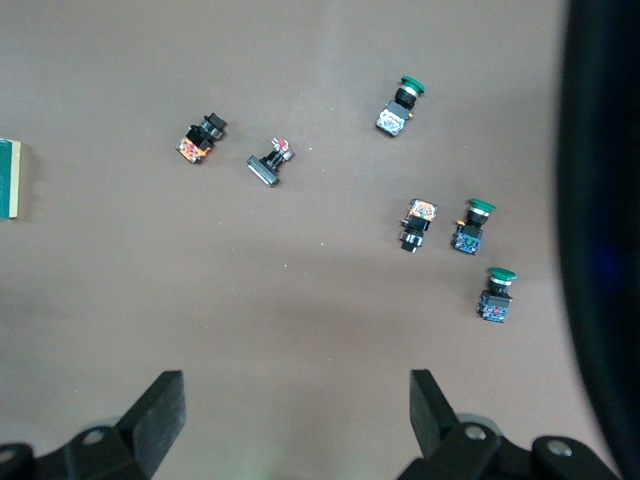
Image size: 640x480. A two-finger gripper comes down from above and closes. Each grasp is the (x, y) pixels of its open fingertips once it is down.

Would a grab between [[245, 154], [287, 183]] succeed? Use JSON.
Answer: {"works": true}

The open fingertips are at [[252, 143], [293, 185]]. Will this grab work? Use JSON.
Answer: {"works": true}

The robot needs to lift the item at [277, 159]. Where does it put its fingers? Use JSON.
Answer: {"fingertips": [[263, 149], [285, 170]]}

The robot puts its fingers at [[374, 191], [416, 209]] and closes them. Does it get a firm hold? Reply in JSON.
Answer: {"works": false, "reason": "finger_hits_object"}

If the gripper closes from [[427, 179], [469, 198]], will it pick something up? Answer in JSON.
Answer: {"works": false, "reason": "misses"}

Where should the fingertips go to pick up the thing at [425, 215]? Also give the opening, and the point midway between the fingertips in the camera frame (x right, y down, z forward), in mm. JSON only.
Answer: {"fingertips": [[396, 218], [430, 231]], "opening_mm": 55, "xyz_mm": [139, -25, 588]}

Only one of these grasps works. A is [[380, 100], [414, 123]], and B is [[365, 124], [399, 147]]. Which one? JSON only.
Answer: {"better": "A", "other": "slips"}

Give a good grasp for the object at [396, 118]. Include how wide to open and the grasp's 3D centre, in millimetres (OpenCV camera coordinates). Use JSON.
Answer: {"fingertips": [[383, 98], [417, 119]], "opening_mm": 58, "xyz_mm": [113, -194, 563]}

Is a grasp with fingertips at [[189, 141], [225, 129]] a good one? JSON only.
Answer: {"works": false, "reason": "too_narrow"}

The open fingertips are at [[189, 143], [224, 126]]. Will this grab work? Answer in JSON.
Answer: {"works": false, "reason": "too_narrow"}

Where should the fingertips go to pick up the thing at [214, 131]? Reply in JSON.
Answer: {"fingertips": [[182, 121], [224, 155]]}

